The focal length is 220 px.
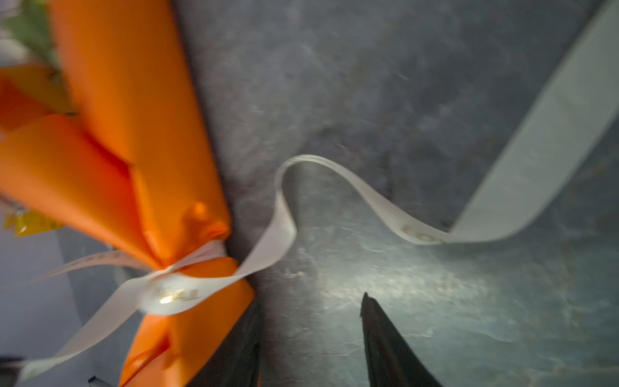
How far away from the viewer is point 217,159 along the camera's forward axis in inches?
8.37

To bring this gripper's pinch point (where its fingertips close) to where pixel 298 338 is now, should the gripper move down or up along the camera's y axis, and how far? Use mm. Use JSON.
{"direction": "down", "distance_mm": 75}

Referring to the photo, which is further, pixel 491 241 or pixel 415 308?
pixel 415 308

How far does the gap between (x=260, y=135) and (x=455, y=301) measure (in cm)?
17.6

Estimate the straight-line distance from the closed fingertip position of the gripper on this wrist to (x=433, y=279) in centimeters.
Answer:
8.6

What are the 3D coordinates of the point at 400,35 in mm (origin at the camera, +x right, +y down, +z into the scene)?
(51, -83, 127)

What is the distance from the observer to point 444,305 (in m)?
0.13

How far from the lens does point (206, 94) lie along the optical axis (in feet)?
0.68

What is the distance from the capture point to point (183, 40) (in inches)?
8.44

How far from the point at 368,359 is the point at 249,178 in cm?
15.3

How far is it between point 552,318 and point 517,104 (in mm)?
103

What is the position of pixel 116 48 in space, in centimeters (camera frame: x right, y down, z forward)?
(-14.5, -9.5, 16.0)

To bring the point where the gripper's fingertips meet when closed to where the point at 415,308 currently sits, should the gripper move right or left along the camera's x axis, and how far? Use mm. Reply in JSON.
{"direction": "right", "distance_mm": 68}

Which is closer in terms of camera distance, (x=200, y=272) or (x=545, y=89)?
(x=545, y=89)

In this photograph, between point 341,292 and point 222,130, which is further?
point 222,130

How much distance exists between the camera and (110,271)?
375 mm

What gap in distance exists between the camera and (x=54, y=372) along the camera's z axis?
1.600 feet

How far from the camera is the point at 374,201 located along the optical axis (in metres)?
0.15

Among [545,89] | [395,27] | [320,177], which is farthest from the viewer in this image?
[320,177]

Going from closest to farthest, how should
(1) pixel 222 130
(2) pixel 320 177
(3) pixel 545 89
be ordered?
(3) pixel 545 89
(2) pixel 320 177
(1) pixel 222 130

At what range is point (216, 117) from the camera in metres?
0.21

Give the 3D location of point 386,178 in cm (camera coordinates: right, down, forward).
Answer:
(4.7, -0.5, 14.1)

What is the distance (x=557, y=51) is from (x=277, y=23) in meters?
0.16

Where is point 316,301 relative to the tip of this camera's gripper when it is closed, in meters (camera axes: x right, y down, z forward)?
(0.004, 0.037, 0.084)

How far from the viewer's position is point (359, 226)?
15.3 centimetres

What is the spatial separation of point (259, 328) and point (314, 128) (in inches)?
4.74

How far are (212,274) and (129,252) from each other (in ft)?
0.22
